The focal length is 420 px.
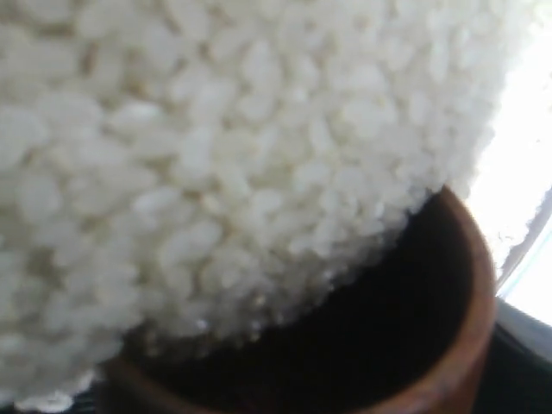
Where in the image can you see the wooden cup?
(469, 290)

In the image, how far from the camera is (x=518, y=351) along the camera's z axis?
73mm

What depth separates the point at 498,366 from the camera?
0.256 ft

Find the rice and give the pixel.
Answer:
(215, 154)
